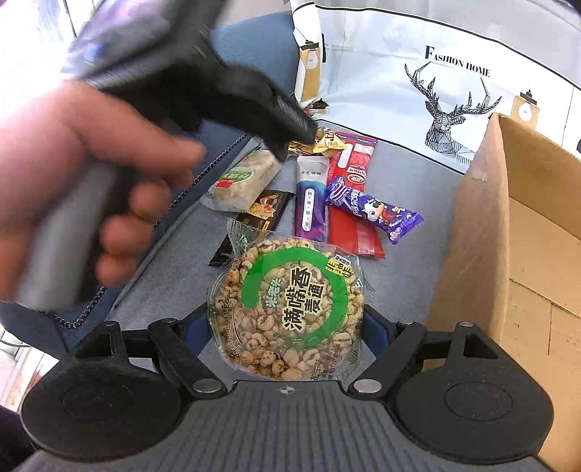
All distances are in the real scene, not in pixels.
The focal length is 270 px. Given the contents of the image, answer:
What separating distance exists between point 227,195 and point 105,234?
0.189 metres

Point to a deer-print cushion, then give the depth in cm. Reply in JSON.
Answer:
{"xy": [436, 91], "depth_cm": 36.9}

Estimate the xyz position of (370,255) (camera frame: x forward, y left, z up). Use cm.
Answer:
(25.4, -8.0, -1.2)

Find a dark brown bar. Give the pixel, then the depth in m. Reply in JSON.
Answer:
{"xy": [261, 211], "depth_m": 0.291}

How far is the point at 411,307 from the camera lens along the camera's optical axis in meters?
0.234

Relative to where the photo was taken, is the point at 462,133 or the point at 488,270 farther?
the point at 462,133

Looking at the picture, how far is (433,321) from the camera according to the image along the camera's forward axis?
20.1 cm

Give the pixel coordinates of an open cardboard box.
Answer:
(508, 236)

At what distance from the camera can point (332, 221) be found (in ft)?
0.928

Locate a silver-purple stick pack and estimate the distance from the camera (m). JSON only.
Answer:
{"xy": [309, 203], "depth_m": 0.291}

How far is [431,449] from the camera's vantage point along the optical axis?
3.4cm

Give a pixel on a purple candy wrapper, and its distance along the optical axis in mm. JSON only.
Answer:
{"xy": [374, 211], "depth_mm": 250}

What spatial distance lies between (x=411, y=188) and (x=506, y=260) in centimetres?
23.1

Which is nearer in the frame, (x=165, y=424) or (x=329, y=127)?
(x=165, y=424)

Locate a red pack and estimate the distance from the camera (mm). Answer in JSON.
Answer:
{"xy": [354, 163], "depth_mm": 331}

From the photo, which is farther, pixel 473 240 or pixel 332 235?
pixel 332 235

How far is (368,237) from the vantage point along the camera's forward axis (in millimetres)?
263

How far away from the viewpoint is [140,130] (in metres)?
0.087

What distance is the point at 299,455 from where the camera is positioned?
1.48 inches

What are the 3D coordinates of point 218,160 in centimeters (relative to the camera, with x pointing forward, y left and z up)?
(32.8, 8.9, 10.6)

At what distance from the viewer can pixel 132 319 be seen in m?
0.238

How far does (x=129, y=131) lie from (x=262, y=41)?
364mm

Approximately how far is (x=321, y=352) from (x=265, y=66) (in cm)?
38.1
